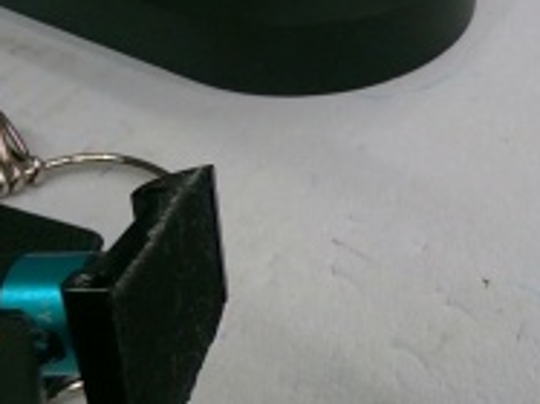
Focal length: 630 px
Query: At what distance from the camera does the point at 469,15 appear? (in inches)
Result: Looks like 10 inches.
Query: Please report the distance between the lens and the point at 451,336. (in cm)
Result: Looks like 16 centimeters.
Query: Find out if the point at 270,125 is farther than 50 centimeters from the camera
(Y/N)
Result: N
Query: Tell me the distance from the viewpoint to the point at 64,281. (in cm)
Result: Roughly 8 centimeters from the viewpoint.
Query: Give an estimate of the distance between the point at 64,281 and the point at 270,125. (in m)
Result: 0.15 meters or so.
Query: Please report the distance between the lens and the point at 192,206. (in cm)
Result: Looks like 10 centimeters.
